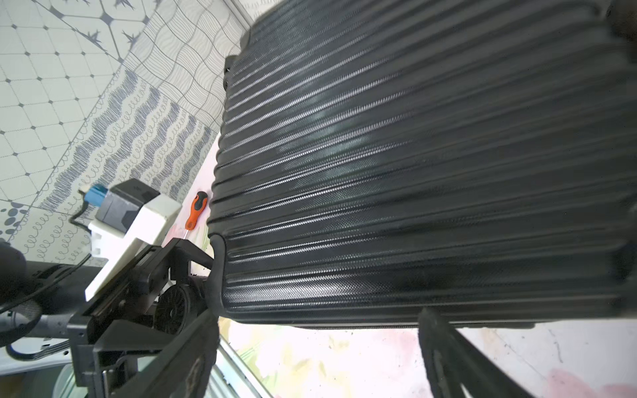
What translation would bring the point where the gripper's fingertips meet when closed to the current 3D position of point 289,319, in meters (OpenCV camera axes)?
(-0.021, 0.039, 0.078)

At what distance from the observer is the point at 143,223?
0.577 feet

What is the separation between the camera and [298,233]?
0.176 meters

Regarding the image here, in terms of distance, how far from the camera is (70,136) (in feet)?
1.627

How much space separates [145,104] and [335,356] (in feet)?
2.297

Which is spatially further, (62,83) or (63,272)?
(62,83)

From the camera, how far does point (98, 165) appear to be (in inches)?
21.45

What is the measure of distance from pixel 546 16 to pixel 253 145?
225 mm

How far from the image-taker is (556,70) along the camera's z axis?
0.404 ft

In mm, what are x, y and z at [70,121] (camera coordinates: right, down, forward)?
(-540, -151, 490)

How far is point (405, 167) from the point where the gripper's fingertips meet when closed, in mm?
104

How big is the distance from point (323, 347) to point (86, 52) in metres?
0.734

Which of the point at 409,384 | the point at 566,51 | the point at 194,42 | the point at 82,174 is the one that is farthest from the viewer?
the point at 194,42

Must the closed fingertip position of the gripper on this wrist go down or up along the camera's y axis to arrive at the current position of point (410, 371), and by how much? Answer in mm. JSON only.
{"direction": "down", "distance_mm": 166}

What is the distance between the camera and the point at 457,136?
13.7cm

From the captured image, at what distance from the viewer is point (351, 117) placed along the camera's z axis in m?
0.175

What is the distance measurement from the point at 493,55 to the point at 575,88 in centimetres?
4.5

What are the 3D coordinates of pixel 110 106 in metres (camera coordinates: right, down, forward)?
(-0.491, -0.197, 0.534)

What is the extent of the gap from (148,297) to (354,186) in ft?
0.729

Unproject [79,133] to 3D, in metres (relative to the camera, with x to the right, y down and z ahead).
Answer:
(-0.536, -0.130, 0.505)

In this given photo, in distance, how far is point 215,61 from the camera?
0.685 metres

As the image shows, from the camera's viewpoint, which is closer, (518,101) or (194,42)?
(518,101)

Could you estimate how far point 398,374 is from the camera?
11.73 inches

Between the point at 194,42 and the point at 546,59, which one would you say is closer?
the point at 546,59

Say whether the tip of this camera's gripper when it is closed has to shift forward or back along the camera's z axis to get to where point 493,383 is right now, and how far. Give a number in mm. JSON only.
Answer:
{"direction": "back", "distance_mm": 36}

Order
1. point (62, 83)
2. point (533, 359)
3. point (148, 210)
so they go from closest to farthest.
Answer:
point (148, 210), point (533, 359), point (62, 83)

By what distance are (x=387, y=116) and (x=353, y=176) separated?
47mm
